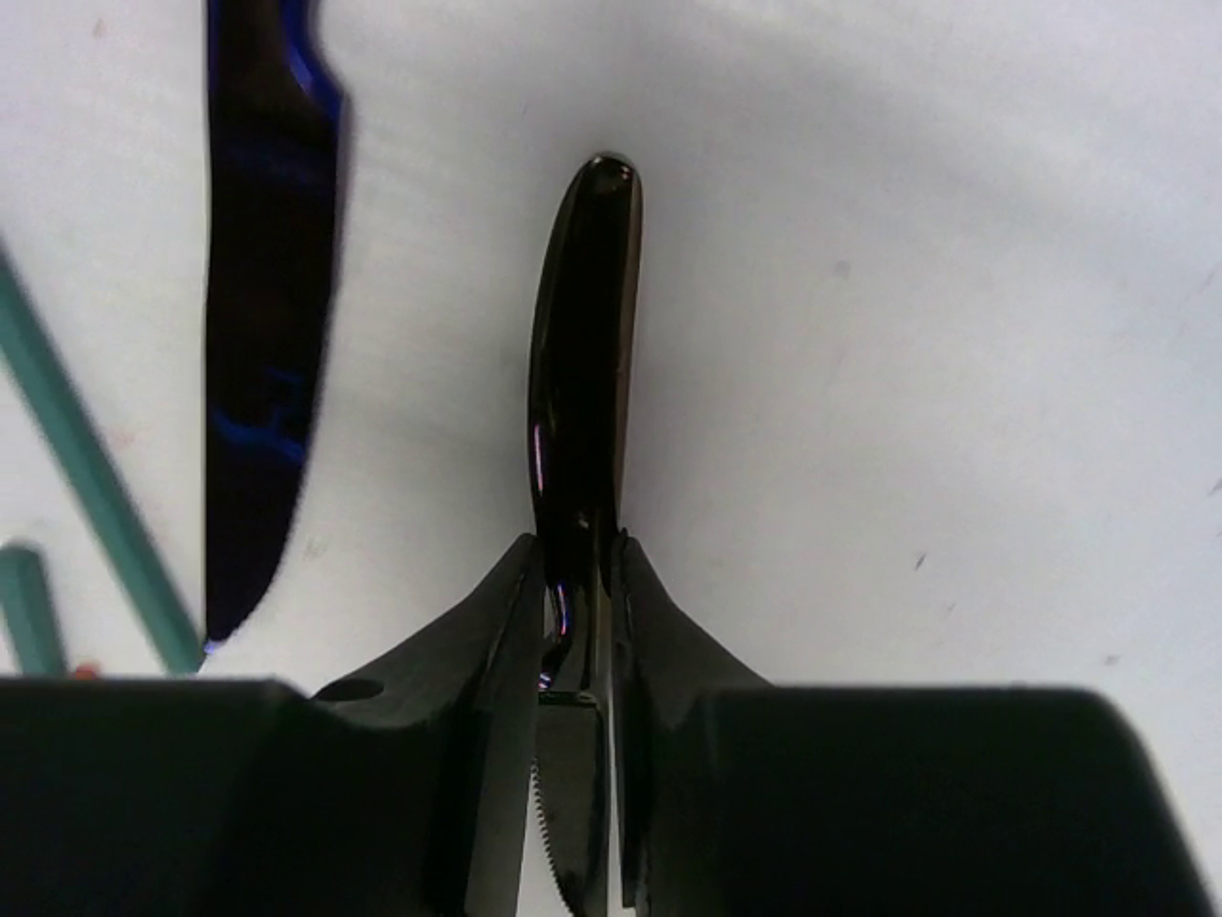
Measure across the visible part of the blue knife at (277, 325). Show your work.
Real size: about 2.0 cm
Edges: (205, 325), (327, 326)
Apparent size = sqrt((327 - 205)^2 + (326 - 325)^2) = 122 px
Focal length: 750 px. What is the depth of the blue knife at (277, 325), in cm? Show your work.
Depth = focal length * real size / apparent size = 750 * 2.0 / 122 = 12.3 cm
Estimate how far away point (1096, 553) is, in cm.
15.9
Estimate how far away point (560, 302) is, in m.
0.122
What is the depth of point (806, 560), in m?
0.157
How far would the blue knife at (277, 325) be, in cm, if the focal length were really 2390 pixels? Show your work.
Depth = focal length * real size / apparent size = 2390 * 2.0 / 122 = 39.2 cm
